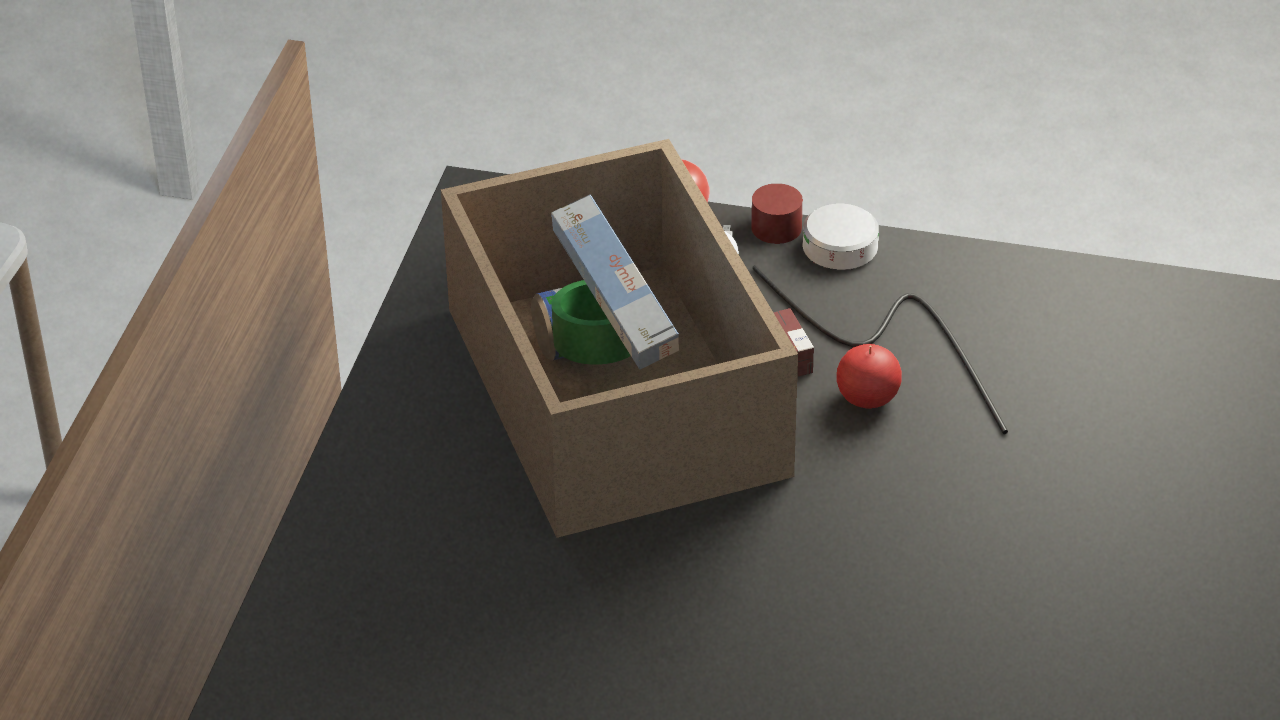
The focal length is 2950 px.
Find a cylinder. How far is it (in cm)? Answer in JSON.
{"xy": [777, 213], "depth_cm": 332.4}
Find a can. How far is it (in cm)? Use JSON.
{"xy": [840, 236], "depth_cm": 330.3}
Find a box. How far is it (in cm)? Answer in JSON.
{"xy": [615, 282], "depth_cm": 303.6}
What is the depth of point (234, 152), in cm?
325.3
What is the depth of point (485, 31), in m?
4.851
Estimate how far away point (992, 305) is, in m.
3.264
